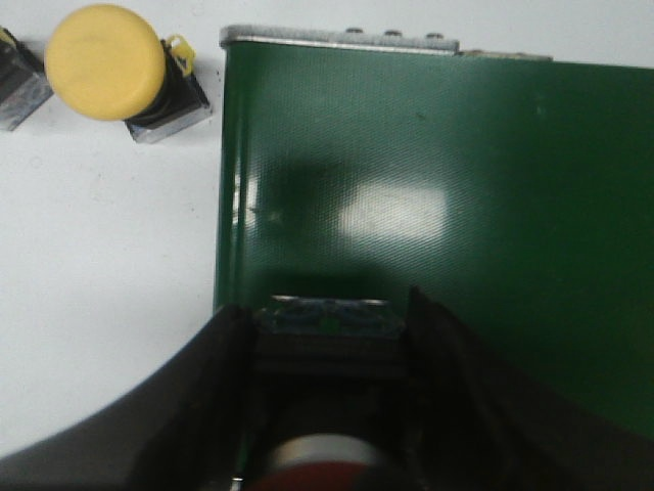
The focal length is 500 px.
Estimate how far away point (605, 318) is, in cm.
17.6
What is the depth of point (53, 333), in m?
0.241
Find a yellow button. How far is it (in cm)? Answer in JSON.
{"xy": [105, 58], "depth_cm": 16.5}
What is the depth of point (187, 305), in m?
0.241
